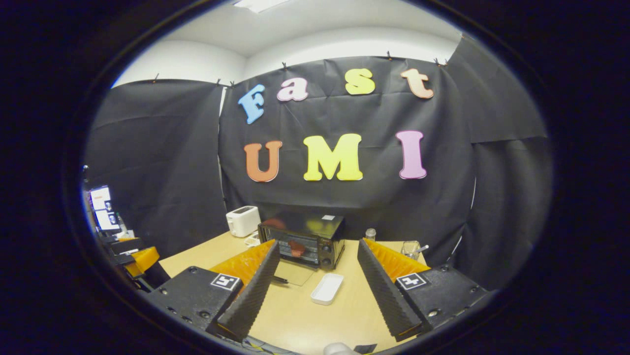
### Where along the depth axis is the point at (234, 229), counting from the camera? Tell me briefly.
Roughly 842 mm.

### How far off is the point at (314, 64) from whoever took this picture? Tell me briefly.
847 mm or so.

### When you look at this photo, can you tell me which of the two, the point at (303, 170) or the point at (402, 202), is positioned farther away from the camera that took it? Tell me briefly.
The point at (303, 170) is further.

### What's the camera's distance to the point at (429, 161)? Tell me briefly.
About 695 mm.

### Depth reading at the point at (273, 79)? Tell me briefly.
It's about 955 mm away.

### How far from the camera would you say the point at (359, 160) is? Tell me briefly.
Around 850 mm.

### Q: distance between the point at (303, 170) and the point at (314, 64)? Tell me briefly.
My estimate is 901 mm.

